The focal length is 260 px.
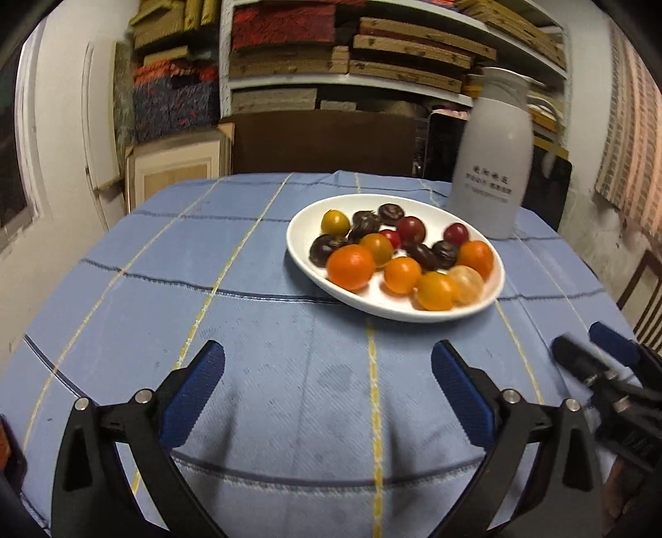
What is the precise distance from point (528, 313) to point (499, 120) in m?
0.290

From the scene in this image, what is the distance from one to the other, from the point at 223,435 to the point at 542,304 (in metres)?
0.371

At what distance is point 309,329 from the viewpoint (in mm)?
216

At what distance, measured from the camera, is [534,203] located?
3.712ft

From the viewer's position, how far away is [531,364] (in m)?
0.176

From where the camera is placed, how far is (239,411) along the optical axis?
152mm

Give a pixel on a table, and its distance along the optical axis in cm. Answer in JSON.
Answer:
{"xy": [165, 290], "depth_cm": 24.4}

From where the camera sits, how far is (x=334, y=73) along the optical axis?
2.793 feet

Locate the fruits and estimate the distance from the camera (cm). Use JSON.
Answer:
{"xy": [399, 262], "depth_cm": 23.1}

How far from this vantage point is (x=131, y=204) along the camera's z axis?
1.047 m

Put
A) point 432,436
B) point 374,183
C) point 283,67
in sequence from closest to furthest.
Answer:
point 432,436 < point 374,183 < point 283,67

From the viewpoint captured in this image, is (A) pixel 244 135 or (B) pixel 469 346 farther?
(A) pixel 244 135

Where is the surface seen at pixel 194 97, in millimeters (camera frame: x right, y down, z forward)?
(-671, -884, 930)

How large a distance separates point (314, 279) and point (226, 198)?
33.5cm

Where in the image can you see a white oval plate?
(302,248)

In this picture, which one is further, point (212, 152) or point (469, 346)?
point (212, 152)

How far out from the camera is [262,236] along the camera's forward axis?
1.115ft

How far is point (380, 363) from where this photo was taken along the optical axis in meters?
0.190

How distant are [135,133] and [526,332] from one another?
173.9 cm

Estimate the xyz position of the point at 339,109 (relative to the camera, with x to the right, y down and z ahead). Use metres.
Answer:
(0.057, -0.732, 0.979)
